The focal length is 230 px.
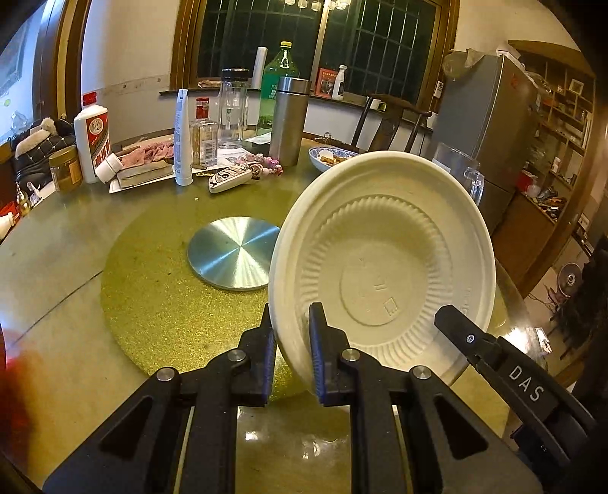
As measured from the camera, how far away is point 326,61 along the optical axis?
3.928 feet

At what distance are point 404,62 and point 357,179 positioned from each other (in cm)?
199.3

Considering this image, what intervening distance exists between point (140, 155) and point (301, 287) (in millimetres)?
448

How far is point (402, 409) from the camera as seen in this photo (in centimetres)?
6.1

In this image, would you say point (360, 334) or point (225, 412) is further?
point (360, 334)

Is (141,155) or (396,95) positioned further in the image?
(396,95)

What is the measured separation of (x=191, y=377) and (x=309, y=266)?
3.46 inches

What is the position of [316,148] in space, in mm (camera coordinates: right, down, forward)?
(56, -235, 509)

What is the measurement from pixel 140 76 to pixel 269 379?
185.7 centimetres

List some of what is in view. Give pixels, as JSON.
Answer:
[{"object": "round green table", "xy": [57, 243]}]

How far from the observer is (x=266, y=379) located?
71 millimetres

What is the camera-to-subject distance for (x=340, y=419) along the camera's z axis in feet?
0.511

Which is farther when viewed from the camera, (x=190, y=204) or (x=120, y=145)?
(x=120, y=145)

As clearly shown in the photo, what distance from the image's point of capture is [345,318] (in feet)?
0.476

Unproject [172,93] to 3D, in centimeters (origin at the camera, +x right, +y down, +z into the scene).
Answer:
(-79.8, -103.9, 115.2)

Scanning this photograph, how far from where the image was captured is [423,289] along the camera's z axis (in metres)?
0.151

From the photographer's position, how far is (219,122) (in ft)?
1.595

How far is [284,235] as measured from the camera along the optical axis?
103mm
